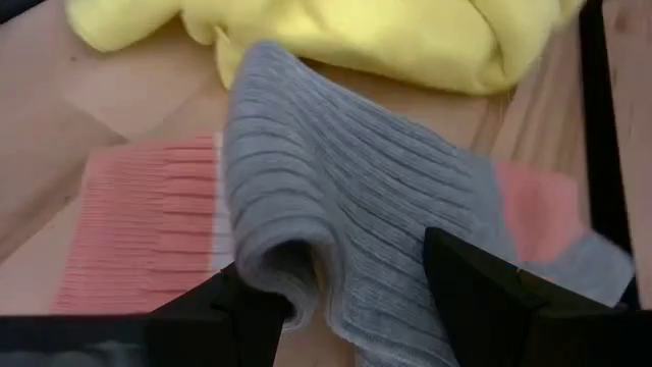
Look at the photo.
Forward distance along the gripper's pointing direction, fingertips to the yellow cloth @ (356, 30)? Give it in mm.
Ignoring sideways offset, the yellow cloth @ (356, 30) is ahead of the fingertips along the tool axis by 67 millimetres.
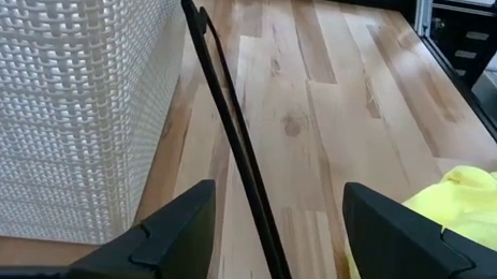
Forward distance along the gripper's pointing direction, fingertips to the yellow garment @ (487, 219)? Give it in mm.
Ignoring sideways offset, the yellow garment @ (487, 219) is ahead of the fingertips along the tool axis by 105 millimetres.
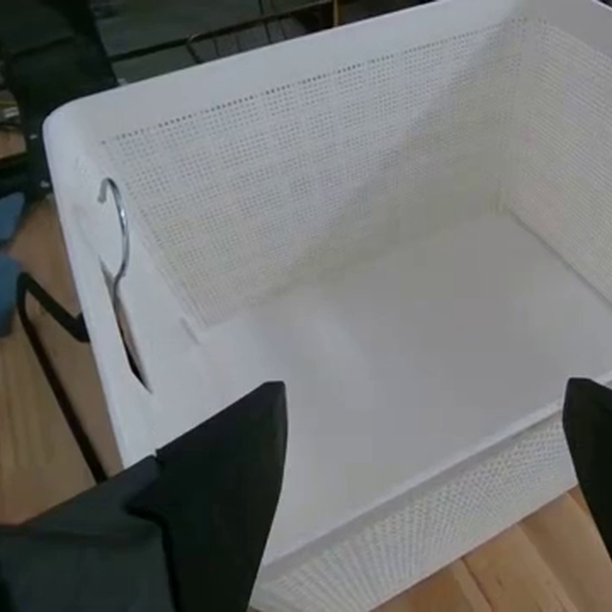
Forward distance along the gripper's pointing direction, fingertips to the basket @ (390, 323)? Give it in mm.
Ignoring sideways offset, the basket @ (390, 323) is ahead of the fingertips along the tool axis by 345 millimetres.
